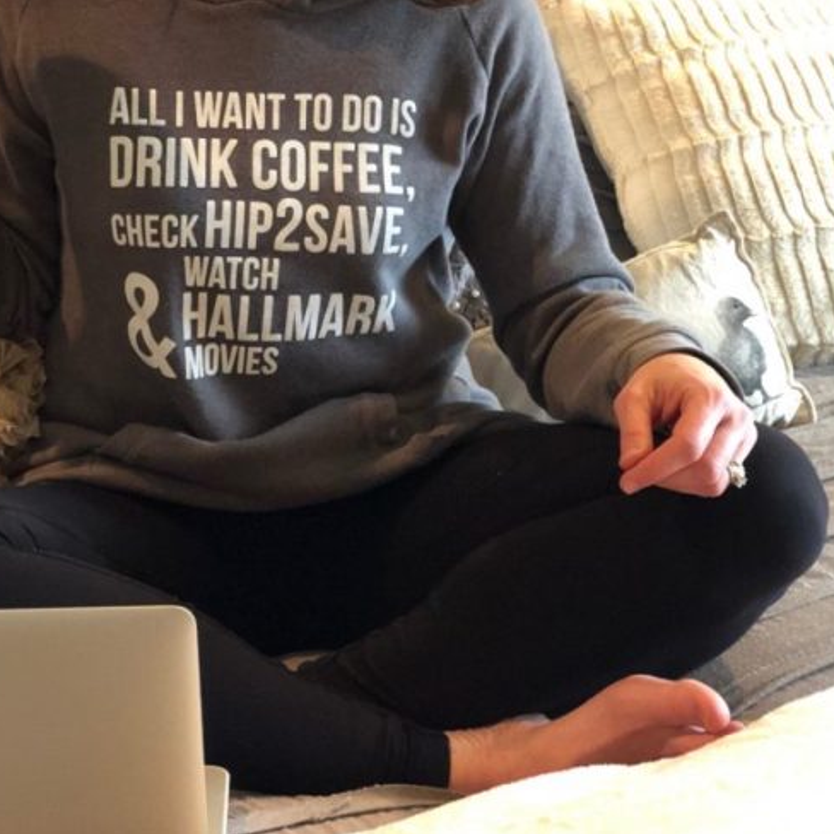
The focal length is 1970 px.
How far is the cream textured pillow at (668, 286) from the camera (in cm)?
167.6
